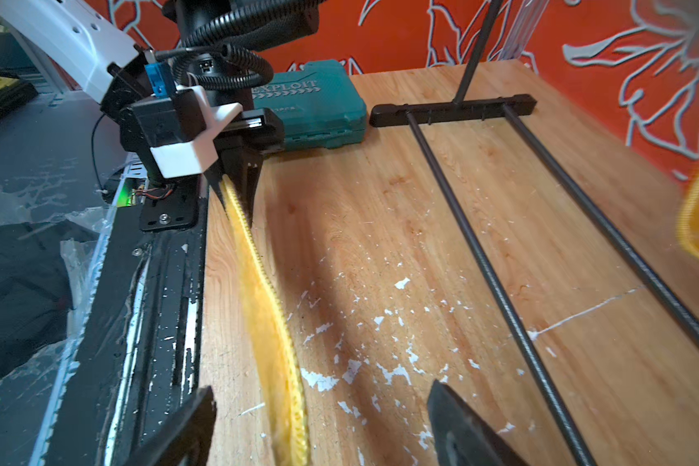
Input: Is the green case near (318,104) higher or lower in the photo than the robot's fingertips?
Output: Higher.
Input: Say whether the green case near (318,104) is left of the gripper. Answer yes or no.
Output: Yes.
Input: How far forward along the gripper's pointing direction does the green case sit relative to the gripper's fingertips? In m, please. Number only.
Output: 0.427
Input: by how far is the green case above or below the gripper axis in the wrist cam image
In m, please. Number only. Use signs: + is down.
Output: -0.073
